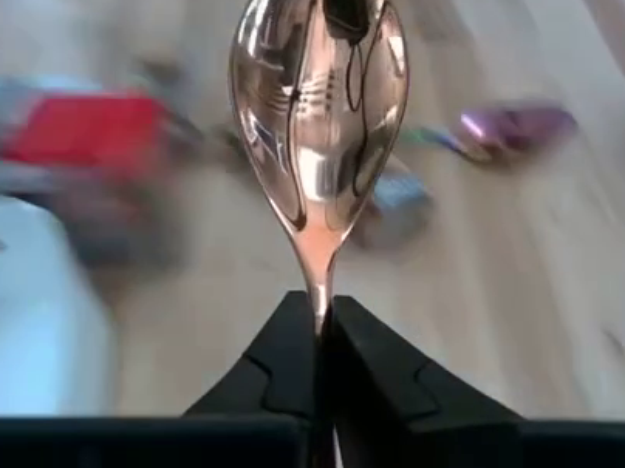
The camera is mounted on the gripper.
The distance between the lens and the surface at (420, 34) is 37 cm.
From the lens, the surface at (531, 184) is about 30 cm away.
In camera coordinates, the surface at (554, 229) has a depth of 29 cm.
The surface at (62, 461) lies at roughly 3 cm from the camera.
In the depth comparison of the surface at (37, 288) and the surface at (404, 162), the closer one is the surface at (37, 288).
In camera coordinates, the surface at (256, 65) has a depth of 11 cm.
